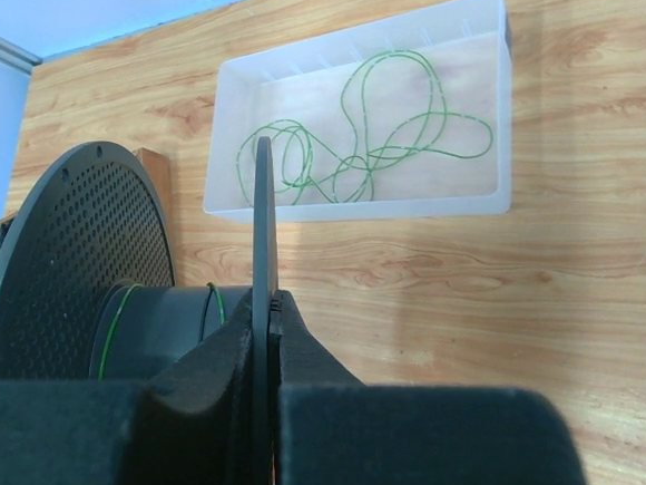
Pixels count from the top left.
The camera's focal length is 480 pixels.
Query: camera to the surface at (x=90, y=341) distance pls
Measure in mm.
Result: 155 millimeters
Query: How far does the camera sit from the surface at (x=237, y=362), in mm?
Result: 87 millimeters
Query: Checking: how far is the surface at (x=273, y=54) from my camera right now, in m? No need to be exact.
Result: 0.50 meters
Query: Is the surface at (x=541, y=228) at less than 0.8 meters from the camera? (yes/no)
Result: yes
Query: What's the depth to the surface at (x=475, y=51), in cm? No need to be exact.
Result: 44 centimeters
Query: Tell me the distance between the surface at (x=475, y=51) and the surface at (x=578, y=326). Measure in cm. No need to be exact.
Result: 25 centimeters
